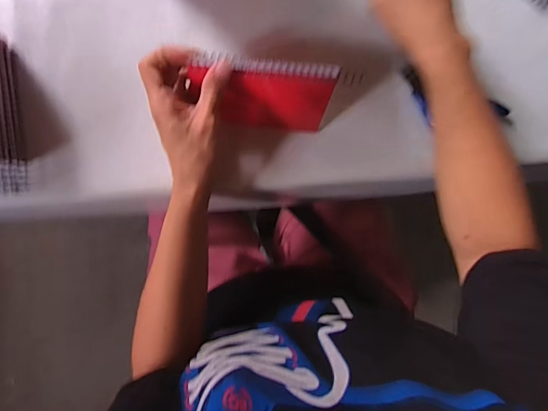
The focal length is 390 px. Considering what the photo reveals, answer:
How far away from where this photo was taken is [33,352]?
114.0cm

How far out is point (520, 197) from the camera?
33.5 cm

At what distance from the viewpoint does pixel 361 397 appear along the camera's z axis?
27.7cm

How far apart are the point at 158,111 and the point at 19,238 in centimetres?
101.7

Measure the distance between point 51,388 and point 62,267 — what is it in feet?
1.25

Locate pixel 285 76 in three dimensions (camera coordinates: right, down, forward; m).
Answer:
(0.010, -0.113, 0.340)

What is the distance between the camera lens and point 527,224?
1.096ft

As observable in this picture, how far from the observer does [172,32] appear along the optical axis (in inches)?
16.15

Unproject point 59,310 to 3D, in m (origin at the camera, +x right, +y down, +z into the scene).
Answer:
(-0.668, 0.326, 1.171)

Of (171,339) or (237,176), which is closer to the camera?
(171,339)

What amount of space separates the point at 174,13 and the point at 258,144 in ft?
0.55

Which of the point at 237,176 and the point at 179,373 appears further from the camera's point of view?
the point at 237,176

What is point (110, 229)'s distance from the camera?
1.20 metres

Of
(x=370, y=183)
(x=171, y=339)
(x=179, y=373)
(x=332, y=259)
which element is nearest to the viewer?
(x=179, y=373)

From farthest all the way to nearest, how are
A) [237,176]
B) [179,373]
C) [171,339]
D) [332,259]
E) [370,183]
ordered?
1. [332,259]
2. [370,183]
3. [237,176]
4. [171,339]
5. [179,373]

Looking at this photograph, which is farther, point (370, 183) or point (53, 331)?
point (53, 331)

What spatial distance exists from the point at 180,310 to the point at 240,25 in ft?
1.00

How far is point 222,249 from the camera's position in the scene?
53.3cm

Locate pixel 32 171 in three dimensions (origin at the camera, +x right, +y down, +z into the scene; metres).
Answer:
(-0.245, -0.035, 0.379)

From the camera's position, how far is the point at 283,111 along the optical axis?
378 millimetres

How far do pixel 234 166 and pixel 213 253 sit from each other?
0.17 m

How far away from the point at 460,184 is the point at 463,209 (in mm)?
23

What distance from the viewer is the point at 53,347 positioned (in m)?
1.17
